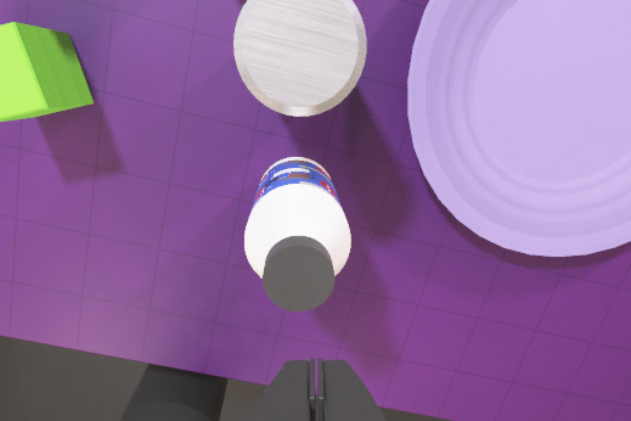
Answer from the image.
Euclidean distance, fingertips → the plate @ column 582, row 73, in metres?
0.302 metres.
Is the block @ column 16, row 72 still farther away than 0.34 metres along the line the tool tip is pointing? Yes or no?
No.
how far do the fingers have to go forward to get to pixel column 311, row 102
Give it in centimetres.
9.1 centimetres.
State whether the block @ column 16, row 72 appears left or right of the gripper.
Left.
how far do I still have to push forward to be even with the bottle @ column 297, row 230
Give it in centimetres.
9.3 centimetres.
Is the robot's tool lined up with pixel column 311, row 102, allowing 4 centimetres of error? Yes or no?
No.
